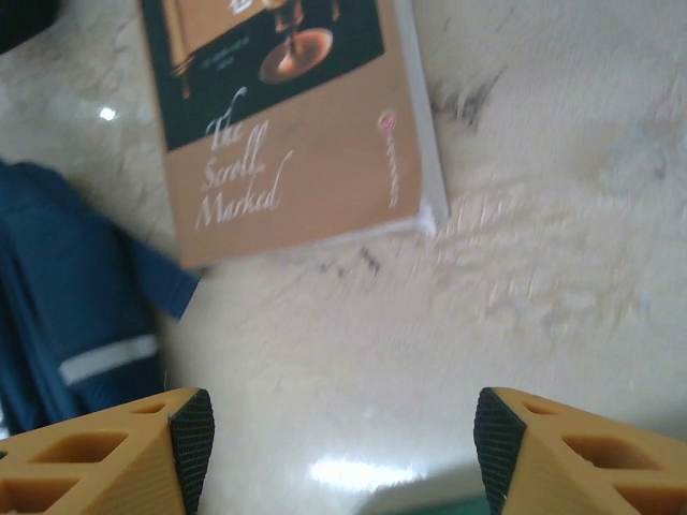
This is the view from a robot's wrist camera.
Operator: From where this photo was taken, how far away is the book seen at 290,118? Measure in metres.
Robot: Maybe 0.181 m.
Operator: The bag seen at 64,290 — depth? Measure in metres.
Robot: Somewhere near 0.218 m.
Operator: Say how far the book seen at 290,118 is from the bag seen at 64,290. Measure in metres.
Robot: They're about 0.148 m apart.
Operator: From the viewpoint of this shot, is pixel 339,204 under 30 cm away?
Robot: yes
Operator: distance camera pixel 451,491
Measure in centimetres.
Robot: Estimated at 18.3 cm.
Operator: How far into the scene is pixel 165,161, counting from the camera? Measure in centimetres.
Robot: I'd say 22.9 cm.
